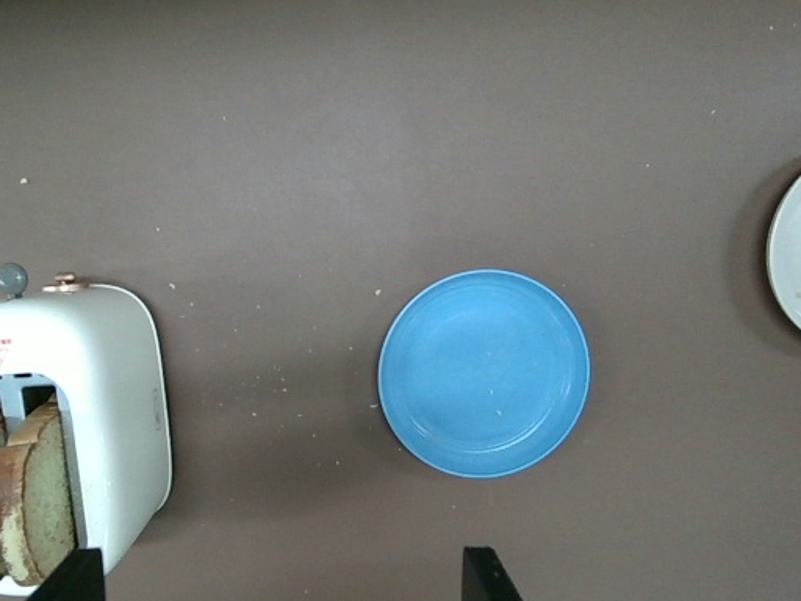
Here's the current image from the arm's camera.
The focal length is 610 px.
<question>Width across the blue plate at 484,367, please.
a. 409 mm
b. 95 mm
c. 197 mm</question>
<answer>c</answer>
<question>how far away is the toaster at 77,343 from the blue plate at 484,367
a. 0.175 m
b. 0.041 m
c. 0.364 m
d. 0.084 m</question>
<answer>c</answer>
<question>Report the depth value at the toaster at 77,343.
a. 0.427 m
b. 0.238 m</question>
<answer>a</answer>
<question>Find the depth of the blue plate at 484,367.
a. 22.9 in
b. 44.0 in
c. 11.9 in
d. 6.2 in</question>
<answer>a</answer>
